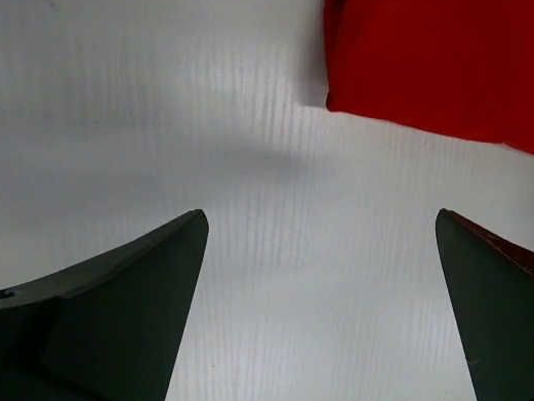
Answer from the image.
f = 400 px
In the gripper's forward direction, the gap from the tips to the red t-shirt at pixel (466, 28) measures 10.4 cm.
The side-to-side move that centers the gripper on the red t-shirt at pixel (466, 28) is 7.4 cm right.
